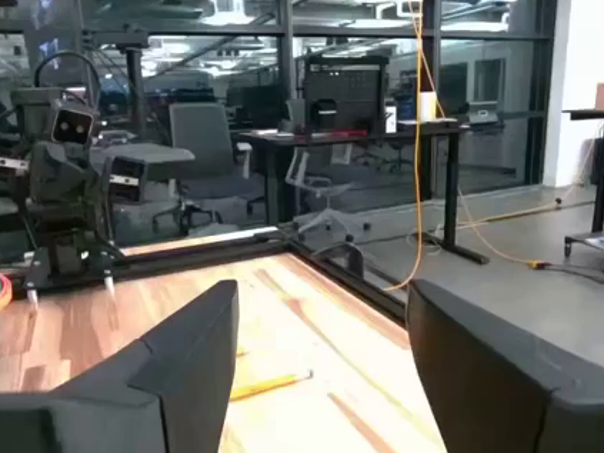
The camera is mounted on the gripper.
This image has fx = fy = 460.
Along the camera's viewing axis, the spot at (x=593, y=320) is 7.7 ft out.
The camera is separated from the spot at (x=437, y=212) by 14.2 ft.
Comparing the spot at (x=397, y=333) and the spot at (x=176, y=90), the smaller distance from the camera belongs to the spot at (x=397, y=333).
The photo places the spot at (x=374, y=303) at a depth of 2.0 ft.
